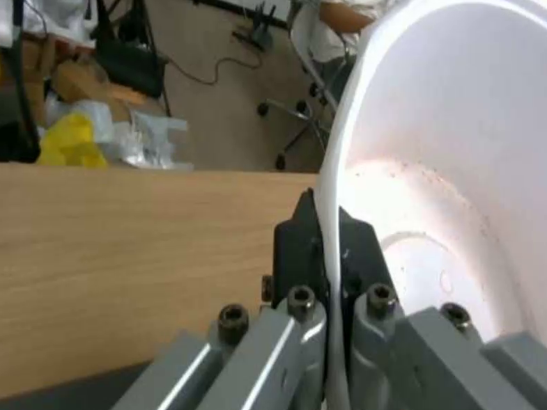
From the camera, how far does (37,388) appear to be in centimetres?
37.7

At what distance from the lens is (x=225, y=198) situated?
65.1 centimetres

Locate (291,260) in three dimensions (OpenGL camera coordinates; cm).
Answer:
(0.6, -1.4, -11.5)

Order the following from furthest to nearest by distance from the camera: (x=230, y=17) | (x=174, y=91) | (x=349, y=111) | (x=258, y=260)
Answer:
(x=230, y=17) → (x=174, y=91) → (x=258, y=260) → (x=349, y=111)

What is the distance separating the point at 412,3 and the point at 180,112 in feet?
6.43

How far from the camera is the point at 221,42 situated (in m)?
2.59

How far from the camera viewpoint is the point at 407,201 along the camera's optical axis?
227 mm

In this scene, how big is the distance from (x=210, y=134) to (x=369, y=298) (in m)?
1.99

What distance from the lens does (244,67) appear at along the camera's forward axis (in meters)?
2.55

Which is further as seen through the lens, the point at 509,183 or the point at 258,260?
the point at 258,260

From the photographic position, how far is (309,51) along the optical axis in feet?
6.35

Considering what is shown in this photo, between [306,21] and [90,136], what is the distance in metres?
1.20

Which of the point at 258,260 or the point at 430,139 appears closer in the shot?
the point at 430,139

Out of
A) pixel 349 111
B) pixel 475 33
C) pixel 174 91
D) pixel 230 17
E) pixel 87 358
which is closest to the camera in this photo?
pixel 349 111

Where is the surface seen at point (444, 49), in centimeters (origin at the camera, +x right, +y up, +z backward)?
(9.6, 6.6, -18.7)

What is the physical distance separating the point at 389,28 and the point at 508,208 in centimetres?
14.6

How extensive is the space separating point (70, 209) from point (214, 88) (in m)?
1.86

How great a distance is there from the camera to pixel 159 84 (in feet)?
6.22

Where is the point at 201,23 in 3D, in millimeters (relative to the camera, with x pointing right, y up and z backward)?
(-545, 1031, -2613)

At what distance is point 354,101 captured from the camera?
13.5cm

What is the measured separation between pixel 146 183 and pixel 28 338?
249 mm

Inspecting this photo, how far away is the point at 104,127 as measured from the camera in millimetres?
1461

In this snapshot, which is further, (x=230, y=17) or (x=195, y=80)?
(x=230, y=17)
